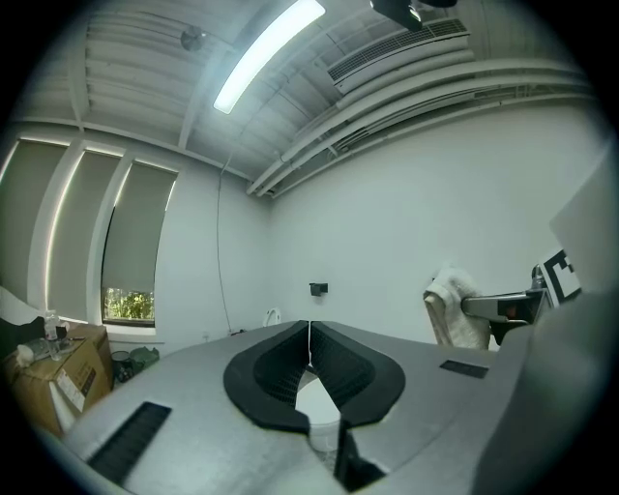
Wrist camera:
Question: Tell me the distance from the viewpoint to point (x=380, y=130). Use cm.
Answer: roughly 132 centimetres

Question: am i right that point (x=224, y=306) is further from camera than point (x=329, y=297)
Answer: yes

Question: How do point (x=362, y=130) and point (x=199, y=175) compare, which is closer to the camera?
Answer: point (x=362, y=130)

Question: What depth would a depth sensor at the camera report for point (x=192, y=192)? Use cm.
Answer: roughly 168 centimetres

